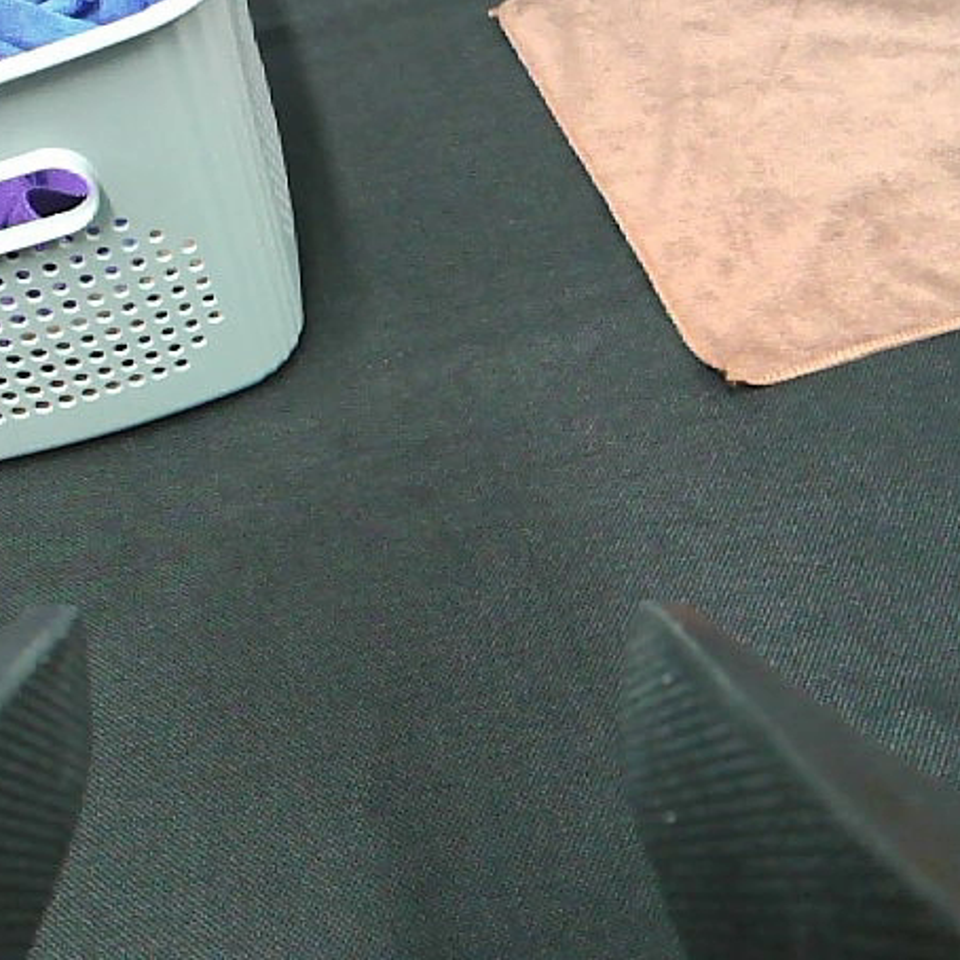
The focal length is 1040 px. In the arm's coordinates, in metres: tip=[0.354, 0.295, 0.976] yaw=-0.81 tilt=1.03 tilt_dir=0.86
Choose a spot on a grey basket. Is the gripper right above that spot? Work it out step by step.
Grey basket: pixel (149, 305)
Going straight down, the gripper lands: below the image
Error right in the image ≈ -0.104 m
Error up in the image ≈ 0.232 m
Image right, in the arm's axes = (cos(yaw), sin(yaw)) = (cos(-0.81), sin(-0.81)) = (0.689, -0.724)
Image up, in the arm's axes = (-sin(yaw), cos(yaw)) = (0.724, 0.689)
Move = error right * image right + error up * image up = -0.104 * (0.689, -0.724) + 0.232 * (0.724, 0.689) = (0.096, 0.235) m
Goal = tip + move = (0.354, 0.295) + (0.096, 0.235) = (0.450, 0.530) m
Length of the move = sqrt(0.096^2 + 0.235^2) = 0.254 m
Lined up (within 0.02 m)? 0.254 >= 0.02, so no
